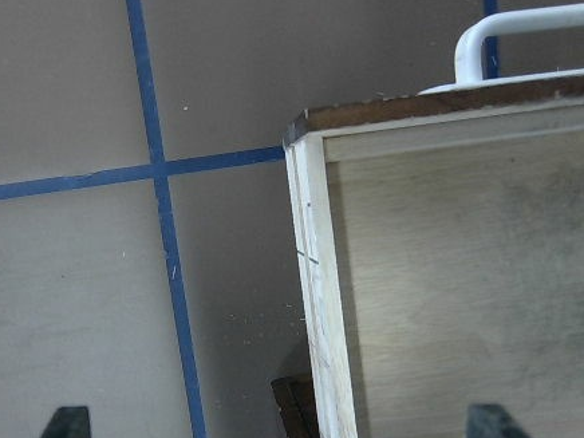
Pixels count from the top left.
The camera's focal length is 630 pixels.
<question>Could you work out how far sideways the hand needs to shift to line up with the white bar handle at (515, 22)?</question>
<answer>Right by 11.4 cm.</answer>
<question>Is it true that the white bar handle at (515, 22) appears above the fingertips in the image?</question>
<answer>Yes.</answer>
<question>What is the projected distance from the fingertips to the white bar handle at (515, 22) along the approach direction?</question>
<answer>About 15.7 cm.</answer>
